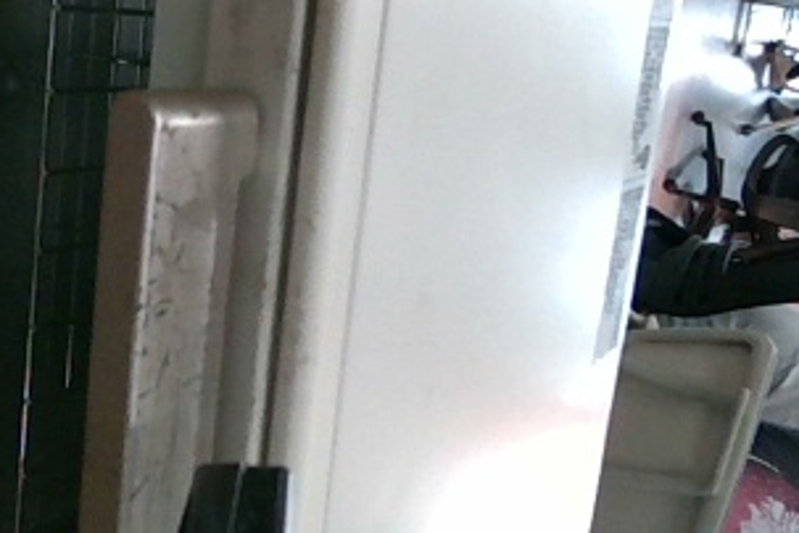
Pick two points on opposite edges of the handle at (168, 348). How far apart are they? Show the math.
Real span: about 2.4 cm
Edge pixels: (94, 341), (220, 353)
Span in pixels = sqrt((220 - 94)^2 + (353 - 341)^2) = 127 px
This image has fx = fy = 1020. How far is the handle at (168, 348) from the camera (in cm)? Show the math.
Distance = focal length * real span / span in pixels = 1020 * 2.4 / 127 = 19.3 cm
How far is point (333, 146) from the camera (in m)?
0.184
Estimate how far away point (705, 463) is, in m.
1.392
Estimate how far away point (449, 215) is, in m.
0.222
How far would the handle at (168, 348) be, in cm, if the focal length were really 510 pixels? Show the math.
Distance = focal length * real span / span in pixels = 510 * 2.4 / 127 = 9.6 cm
